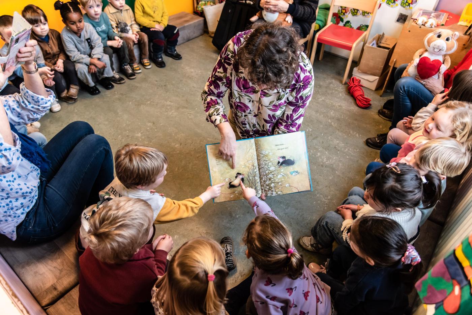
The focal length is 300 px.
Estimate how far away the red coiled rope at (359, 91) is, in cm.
352.0
